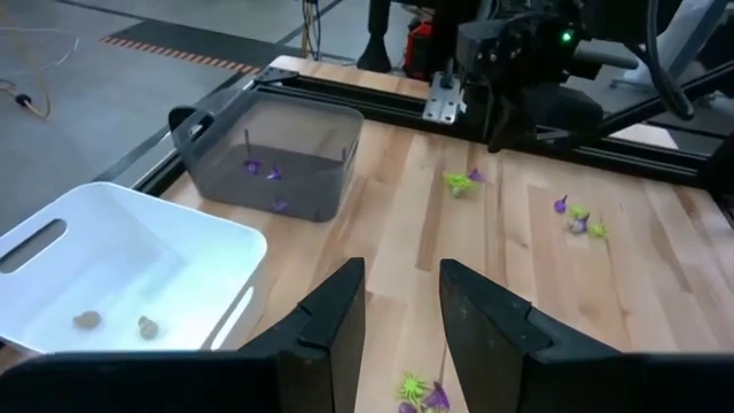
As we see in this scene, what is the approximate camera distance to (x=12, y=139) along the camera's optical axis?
1816 mm

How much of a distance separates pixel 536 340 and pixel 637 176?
63.0 centimetres

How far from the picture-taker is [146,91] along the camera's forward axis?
2.24 m

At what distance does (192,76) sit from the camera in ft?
7.98

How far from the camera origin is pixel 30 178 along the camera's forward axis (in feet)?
5.36

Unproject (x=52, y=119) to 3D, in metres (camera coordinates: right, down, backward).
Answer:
(-1.698, -0.481, -1.960)

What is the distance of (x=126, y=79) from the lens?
2323 millimetres

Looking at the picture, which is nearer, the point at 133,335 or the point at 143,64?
the point at 133,335

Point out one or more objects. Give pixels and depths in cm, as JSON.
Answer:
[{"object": "smooth dark grey bin", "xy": [301, 137], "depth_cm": 52.2}, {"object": "white bin", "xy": [172, 248], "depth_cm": 36.6}]

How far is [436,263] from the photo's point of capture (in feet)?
1.34

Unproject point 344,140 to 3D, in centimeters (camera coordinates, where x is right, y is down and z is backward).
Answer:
(-3.5, -9.4, -50.3)

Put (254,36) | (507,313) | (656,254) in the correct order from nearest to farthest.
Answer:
1. (507,313)
2. (656,254)
3. (254,36)

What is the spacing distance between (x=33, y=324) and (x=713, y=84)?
775 mm

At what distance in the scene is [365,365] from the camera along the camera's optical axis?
0.32 meters

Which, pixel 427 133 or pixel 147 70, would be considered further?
pixel 147 70

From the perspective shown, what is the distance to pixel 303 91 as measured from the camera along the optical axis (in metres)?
0.63

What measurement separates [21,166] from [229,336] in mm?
2068

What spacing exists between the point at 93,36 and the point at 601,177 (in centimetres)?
347.0
